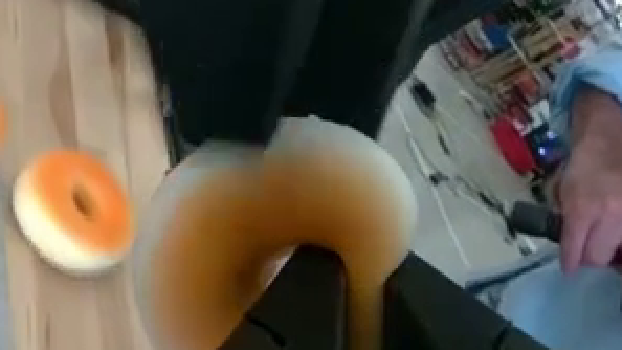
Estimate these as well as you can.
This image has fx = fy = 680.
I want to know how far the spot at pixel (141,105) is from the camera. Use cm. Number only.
60.8
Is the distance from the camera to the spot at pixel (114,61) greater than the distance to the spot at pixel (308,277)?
yep
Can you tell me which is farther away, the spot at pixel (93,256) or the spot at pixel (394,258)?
spot at pixel (93,256)
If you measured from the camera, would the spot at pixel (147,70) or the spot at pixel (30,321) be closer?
spot at pixel (30,321)
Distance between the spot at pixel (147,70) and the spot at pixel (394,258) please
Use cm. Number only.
59.1
